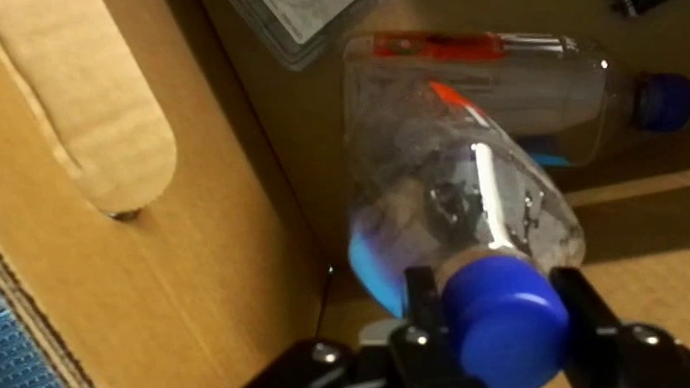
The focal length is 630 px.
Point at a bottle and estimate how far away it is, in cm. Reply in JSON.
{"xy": [462, 213], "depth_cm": 18.0}
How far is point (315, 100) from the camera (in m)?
0.357
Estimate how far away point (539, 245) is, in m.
0.181
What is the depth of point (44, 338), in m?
0.133
